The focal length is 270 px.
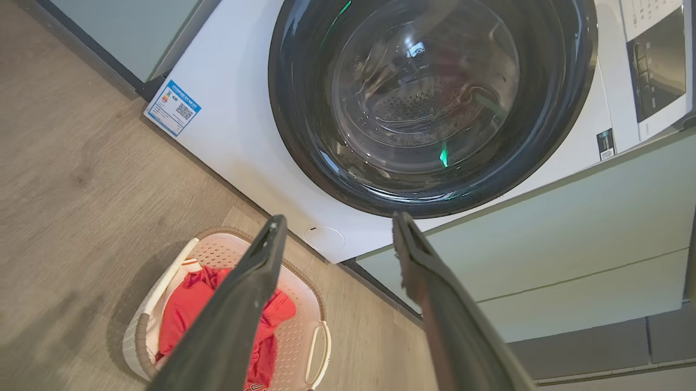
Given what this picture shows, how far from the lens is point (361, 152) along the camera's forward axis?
20.35 inches

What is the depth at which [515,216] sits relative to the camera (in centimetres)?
61.4

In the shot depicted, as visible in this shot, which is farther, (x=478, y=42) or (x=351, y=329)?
(x=351, y=329)

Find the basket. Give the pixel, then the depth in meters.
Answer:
[305, 303], 0.525 meters

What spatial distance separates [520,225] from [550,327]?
2.298 ft

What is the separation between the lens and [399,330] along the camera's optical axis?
39.50 inches

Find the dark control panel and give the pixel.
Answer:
[658,60]

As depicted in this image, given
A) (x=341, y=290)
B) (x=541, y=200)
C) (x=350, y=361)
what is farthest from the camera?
(x=341, y=290)

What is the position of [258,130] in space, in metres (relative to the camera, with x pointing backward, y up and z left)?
(-0.519, 0.111, 0.172)

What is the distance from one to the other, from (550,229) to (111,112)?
1.00 metres

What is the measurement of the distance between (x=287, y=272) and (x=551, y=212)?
0.59m

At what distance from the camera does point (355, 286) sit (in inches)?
35.44

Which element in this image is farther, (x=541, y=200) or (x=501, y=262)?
(x=501, y=262)

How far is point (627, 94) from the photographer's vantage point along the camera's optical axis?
0.40m

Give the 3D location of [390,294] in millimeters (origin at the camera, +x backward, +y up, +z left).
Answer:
(-938, -377, -152)

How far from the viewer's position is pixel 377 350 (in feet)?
2.77

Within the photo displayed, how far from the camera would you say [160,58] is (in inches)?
18.19

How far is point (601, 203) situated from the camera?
1.835 feet

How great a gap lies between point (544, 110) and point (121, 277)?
0.72 meters
